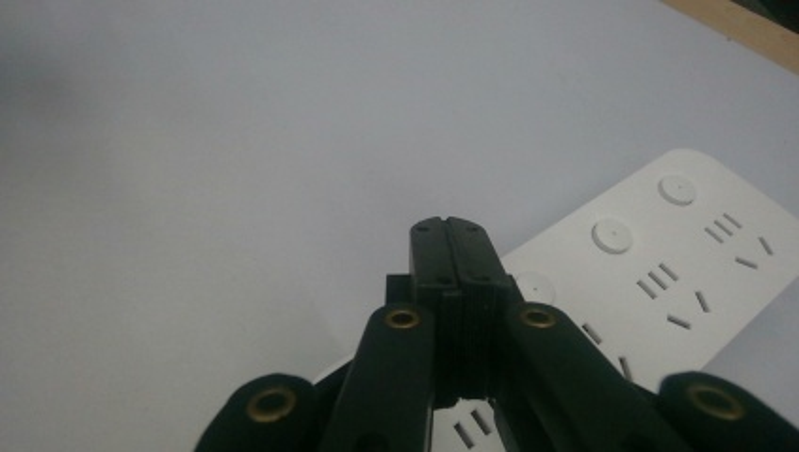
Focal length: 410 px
Is the white power strip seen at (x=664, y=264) neither left of the centre nor in the exact middle of the photo?

yes

Reading the photo left to right like a line of English text, do you come to the round button seen at (x=611, y=234) after or before the photo's centre?

after

Pushing it away from the image centre, which direction does the white power strip go: right or left?

right

